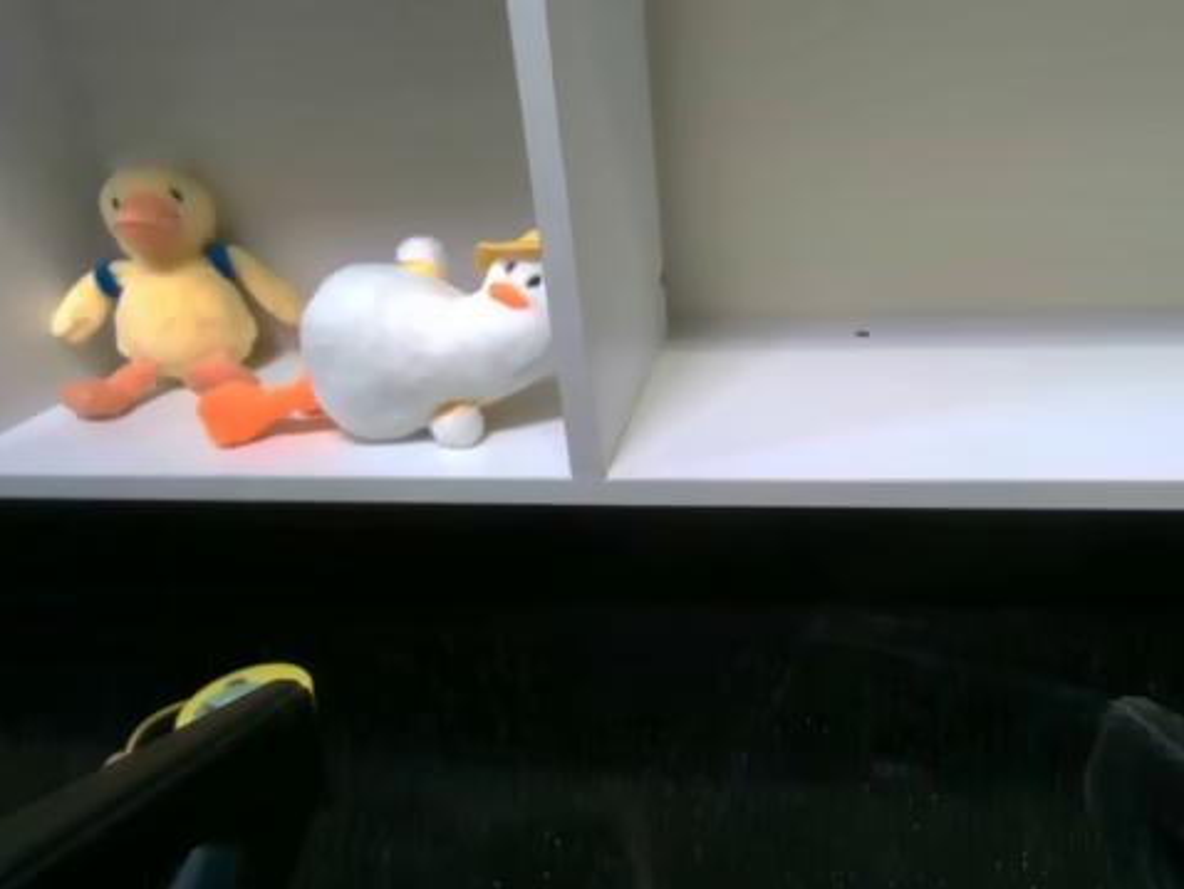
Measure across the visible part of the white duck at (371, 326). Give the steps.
Actual size ≈ 7.4 cm
Edges: (369, 265), (377, 438)
Size in pixels = sqrt((377 - 369)^2 + (438 - 265)^2) = 173 px
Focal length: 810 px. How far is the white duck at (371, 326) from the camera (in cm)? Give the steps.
Distance from the camera = focal length * actual size / size in pixels = 810 * 7.4 / 173 = 34.6 cm
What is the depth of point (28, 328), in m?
0.401
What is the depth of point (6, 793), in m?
0.317
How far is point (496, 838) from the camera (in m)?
0.280
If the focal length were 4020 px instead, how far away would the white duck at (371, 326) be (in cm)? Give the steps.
Distance from the camera = focal length * actual size / size in pixels = 4020 * 7.4 / 173 = 172.0 cm
